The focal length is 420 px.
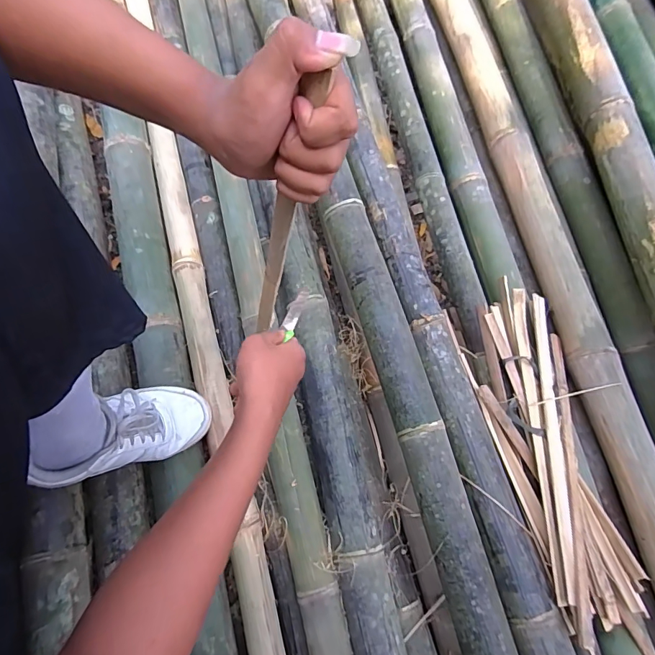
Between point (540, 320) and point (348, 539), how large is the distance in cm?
54.0

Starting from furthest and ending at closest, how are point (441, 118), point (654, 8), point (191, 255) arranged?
1. point (654, 8)
2. point (441, 118)
3. point (191, 255)

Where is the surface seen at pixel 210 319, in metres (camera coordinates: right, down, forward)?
(-0.208, -0.013, 0.744)

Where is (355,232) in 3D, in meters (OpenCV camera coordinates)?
(0.046, -0.160, 0.723)

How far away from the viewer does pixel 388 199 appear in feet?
2.777

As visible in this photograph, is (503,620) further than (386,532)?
No

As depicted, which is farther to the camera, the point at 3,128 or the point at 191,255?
the point at 191,255

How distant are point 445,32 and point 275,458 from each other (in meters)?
1.162

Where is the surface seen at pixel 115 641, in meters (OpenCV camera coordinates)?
(-0.154, 0.229, 0.296)

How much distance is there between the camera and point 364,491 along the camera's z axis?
62.0 centimetres

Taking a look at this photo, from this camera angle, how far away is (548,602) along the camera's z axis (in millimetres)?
611

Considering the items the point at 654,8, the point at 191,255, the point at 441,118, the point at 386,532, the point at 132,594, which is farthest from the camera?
the point at 654,8

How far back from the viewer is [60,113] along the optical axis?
2.770ft

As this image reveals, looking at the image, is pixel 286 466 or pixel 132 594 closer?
pixel 132 594

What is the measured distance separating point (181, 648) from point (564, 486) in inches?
24.03

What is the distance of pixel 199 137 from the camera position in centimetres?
28.5

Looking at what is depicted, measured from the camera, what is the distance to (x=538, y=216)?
2.967 feet

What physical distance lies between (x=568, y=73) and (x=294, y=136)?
3.344 ft

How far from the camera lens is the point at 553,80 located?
1.074 metres

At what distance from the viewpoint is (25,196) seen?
0.894ft

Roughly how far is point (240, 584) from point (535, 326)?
2.214 ft

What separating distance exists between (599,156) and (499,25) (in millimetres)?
535

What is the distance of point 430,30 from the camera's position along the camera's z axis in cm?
109.0
